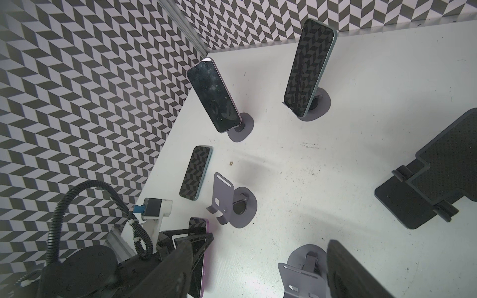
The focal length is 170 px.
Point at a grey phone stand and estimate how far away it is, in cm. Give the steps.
Location: (244, 203)
Edges: (219, 222), (238, 187)
Span in the image = √((238 − 219)² + (222 − 187)²) = 40 px
Real span ≈ 9.3 cm
Distance from the camera = focal length × real span ÷ span in the image = 170 × 9.3 ÷ 40 = 39.5 cm
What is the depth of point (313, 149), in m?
0.356
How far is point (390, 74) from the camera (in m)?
0.338
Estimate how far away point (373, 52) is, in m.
0.370
